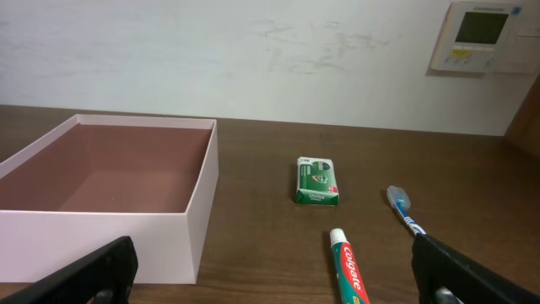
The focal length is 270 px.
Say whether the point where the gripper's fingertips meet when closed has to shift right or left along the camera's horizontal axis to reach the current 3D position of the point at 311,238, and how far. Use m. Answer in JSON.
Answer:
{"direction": "right", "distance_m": 0.053}

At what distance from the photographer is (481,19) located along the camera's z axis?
0.527 metres

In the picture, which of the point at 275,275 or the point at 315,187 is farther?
the point at 315,187

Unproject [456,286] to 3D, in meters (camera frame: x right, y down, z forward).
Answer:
(0.050, 0.036, 0.072)

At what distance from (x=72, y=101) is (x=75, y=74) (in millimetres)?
67

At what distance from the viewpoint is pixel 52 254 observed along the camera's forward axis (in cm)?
22.8

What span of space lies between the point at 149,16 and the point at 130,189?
35.0cm

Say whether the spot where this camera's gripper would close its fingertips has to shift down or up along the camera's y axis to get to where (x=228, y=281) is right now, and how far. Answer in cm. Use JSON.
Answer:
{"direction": "down", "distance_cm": 9.3}

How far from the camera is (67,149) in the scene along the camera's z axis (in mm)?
352

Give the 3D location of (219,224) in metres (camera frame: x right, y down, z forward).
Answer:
(-0.059, 0.090, 0.336)

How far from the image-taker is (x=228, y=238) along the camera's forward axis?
0.316 meters

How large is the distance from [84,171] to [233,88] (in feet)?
1.067

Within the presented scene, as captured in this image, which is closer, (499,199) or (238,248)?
(238,248)

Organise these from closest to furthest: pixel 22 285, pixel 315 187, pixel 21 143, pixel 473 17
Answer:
1. pixel 22 285
2. pixel 315 187
3. pixel 21 143
4. pixel 473 17

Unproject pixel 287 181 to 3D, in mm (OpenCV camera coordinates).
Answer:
(30, 48, 423)

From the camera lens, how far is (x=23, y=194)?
28.9 centimetres

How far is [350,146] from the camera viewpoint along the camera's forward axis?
541mm

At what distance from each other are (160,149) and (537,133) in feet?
2.422

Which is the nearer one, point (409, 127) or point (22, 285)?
point (22, 285)

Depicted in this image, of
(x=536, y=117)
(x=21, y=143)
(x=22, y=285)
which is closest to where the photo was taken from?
(x=22, y=285)

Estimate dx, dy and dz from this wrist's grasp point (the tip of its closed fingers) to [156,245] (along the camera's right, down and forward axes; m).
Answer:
(-0.092, 0.044, 0.133)

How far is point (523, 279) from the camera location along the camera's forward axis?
291 millimetres

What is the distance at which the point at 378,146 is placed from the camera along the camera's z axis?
549 millimetres

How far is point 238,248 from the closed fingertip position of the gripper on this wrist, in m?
0.225

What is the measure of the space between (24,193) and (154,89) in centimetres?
35.8

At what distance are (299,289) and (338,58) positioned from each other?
45.6 centimetres

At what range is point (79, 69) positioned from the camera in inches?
22.88
